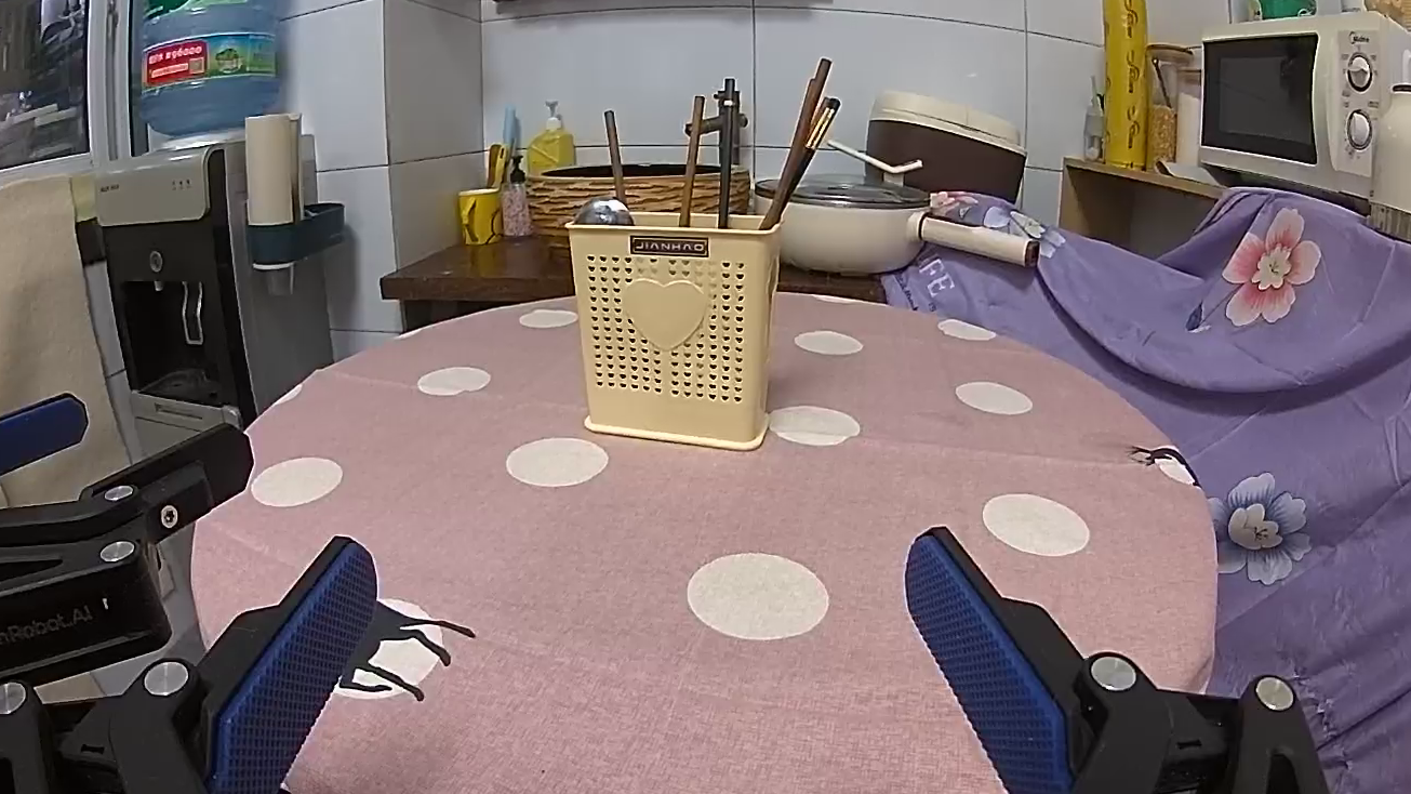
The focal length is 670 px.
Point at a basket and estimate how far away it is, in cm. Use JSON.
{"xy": [676, 305], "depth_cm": 44.1}
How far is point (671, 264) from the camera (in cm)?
43.2
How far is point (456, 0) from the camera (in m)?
1.197
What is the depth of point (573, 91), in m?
1.346
